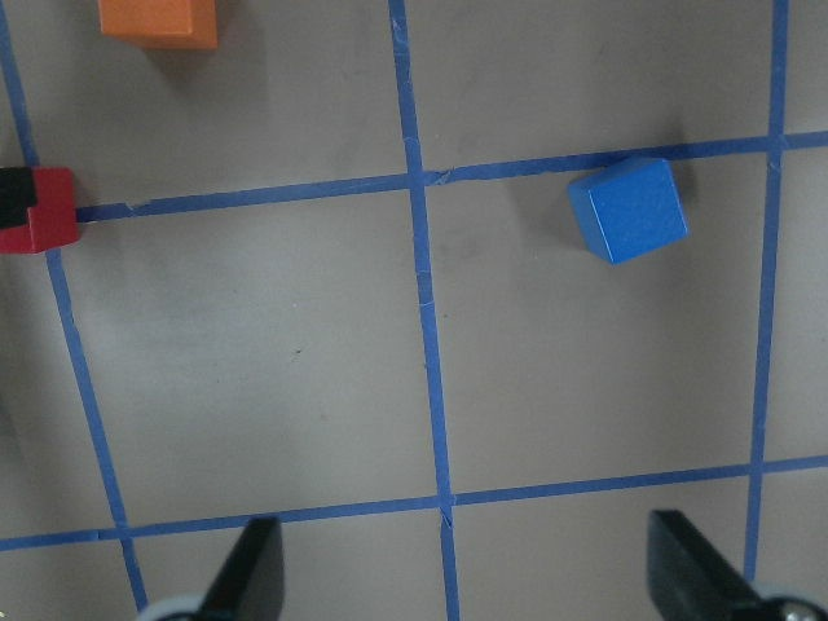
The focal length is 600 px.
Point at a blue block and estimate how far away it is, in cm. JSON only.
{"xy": [628, 206], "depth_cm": 35.3}
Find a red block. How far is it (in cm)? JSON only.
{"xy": [53, 219], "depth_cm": 37.2}
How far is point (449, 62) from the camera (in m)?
0.379
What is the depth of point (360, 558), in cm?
47.1
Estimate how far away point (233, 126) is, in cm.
38.6
